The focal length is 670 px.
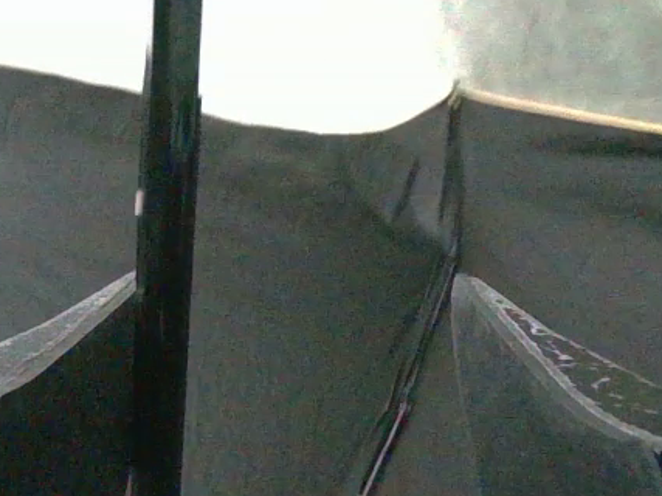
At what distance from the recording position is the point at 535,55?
0.422 metres

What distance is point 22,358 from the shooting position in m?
0.095

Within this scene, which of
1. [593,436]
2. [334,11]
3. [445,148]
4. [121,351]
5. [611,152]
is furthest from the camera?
[334,11]

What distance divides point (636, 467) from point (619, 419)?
1.2cm

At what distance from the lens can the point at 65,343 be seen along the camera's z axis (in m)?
0.101

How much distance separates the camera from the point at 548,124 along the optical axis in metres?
0.443

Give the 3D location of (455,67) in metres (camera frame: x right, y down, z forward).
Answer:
(0.093, -0.135, 0.493)

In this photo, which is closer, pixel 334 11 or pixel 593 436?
pixel 593 436

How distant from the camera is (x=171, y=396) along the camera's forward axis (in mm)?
130

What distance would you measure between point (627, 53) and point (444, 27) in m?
0.150

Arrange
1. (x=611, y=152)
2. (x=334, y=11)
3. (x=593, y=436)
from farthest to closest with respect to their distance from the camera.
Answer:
1. (x=334, y=11)
2. (x=611, y=152)
3. (x=593, y=436)

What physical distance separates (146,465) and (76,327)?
38 millimetres

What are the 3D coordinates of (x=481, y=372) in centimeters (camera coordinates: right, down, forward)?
(2.8, 2.3, 12.5)

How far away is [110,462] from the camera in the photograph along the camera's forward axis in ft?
0.392

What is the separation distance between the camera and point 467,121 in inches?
20.05

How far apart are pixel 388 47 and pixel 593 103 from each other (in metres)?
0.202

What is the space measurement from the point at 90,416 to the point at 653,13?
34.6 centimetres

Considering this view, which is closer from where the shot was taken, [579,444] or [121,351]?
[579,444]

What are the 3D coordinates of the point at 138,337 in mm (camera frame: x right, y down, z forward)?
(-37, 17, 129)

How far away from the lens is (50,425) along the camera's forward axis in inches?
3.69

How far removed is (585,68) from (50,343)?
374 millimetres

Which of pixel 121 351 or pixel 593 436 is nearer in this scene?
pixel 593 436

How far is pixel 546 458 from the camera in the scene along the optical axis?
0.088 meters
